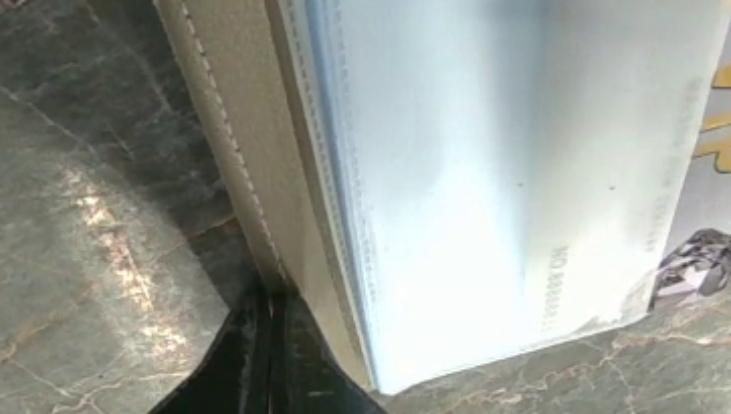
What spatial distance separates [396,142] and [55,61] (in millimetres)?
44

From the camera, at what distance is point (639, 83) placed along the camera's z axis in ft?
0.39

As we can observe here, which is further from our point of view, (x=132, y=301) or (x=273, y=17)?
(x=132, y=301)

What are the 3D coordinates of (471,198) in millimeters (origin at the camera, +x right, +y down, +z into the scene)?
(15, -1, 127)

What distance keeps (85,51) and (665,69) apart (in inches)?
2.95

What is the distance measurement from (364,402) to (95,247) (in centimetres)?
5.3

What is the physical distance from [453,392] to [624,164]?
0.08 meters

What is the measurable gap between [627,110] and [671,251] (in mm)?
40

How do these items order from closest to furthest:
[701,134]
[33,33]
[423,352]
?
1. [33,33]
2. [701,134]
3. [423,352]

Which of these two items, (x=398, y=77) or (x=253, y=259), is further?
(x=253, y=259)

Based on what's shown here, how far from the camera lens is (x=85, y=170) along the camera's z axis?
0.385ft

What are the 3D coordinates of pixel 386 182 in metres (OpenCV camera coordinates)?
(0.003, -0.003, 0.120)

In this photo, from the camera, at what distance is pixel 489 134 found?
11.9 cm

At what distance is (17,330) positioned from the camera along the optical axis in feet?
0.45

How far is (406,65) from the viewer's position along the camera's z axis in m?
0.11

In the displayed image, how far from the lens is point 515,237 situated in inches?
5.40

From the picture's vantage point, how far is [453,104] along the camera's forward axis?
0.11 metres

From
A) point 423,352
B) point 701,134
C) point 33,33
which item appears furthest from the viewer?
point 423,352

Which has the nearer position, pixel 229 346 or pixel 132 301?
pixel 229 346

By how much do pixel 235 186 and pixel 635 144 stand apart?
0.06m

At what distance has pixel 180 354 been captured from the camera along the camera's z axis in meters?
0.15

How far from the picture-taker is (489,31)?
10.6 centimetres

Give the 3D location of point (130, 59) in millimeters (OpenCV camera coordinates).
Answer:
(-29, -18, 107)
